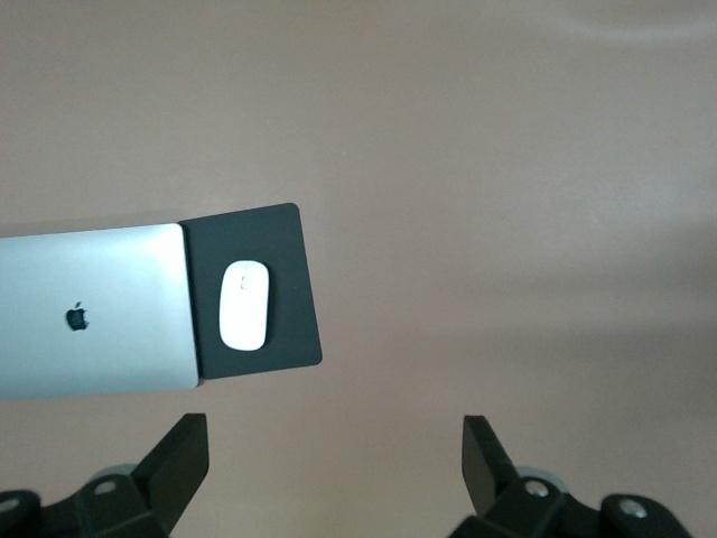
The white mouse at (244, 283) lies ahead of the gripper tips, along the gripper axis, by 37.7 centimetres.
The side of the gripper that the white mouse at (244, 283) is on is the left.
In the wrist view, the vertical jog that puts the tool tip in line with the white mouse at (244, 283) is 1.8 centimetres up.
